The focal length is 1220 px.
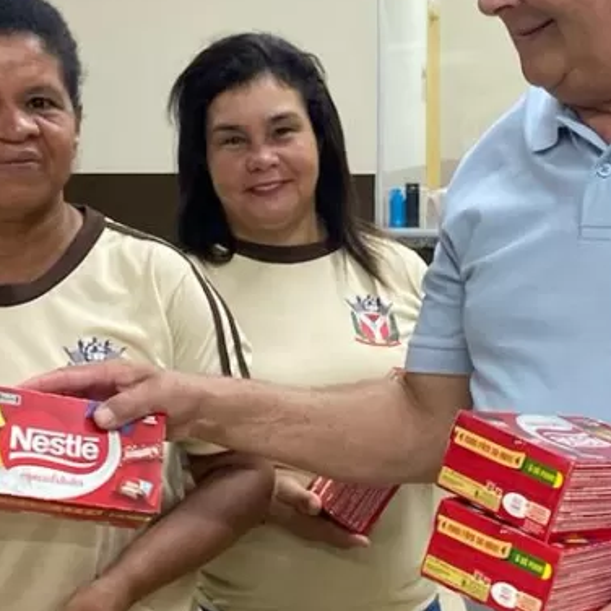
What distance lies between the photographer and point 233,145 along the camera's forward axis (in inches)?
69.9

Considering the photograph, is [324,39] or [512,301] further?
[324,39]

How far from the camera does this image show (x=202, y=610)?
1601 millimetres

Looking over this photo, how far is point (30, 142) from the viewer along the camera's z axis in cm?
139

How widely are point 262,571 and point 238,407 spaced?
0.37m

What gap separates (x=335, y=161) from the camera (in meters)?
1.86

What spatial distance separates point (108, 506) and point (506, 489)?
1.53 feet

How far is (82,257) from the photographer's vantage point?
1423mm

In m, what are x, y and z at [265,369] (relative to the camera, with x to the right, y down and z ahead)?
(-0.05, 0.09, 1.69)

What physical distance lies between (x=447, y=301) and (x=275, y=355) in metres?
0.48

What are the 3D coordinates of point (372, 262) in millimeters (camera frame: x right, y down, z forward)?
(103, -65, 1858)

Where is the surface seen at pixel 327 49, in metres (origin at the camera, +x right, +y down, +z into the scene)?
(0.10, -1.18, 5.69)

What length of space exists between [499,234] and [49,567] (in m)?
0.62

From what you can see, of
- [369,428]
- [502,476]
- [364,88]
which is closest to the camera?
[502,476]

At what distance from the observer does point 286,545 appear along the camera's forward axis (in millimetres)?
1645

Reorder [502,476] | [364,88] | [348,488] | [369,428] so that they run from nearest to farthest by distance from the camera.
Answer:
[502,476]
[369,428]
[348,488]
[364,88]

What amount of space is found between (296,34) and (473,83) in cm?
117

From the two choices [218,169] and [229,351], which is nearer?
[229,351]

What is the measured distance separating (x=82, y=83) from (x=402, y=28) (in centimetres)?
456

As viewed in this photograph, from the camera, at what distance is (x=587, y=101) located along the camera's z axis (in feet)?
3.62

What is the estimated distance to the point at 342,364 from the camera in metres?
1.70

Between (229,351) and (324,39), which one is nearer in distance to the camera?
(229,351)

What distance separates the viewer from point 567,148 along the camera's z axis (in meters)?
1.12
